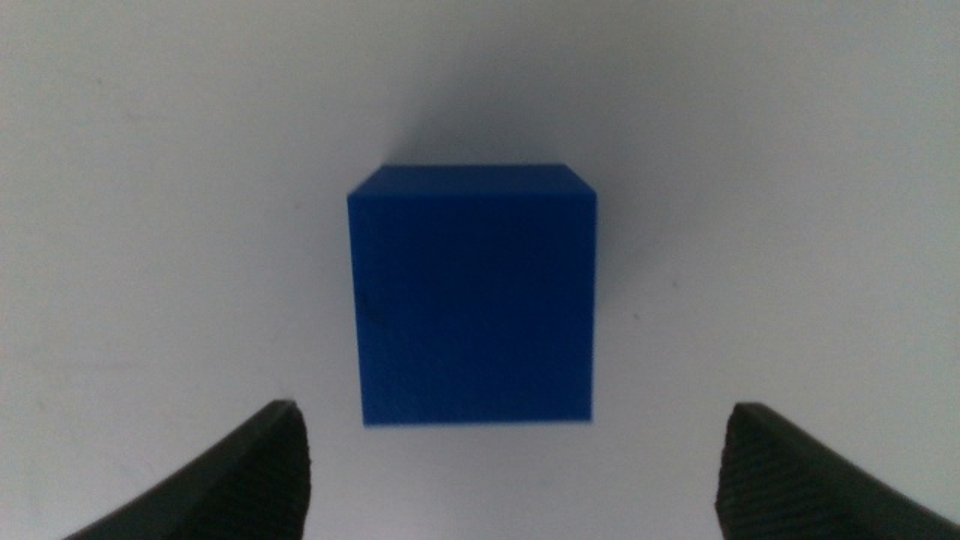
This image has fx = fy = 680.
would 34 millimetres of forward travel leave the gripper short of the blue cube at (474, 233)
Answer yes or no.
no
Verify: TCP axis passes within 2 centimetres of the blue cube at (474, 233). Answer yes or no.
no
